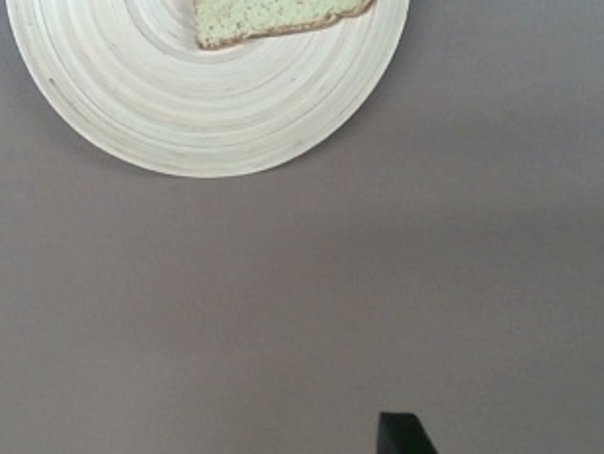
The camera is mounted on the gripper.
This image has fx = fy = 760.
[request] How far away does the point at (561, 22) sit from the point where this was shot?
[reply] 0.617 m
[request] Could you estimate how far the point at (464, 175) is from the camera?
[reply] 0.639 m
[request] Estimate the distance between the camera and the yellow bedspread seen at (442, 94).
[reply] I can't see the yellow bedspread here.
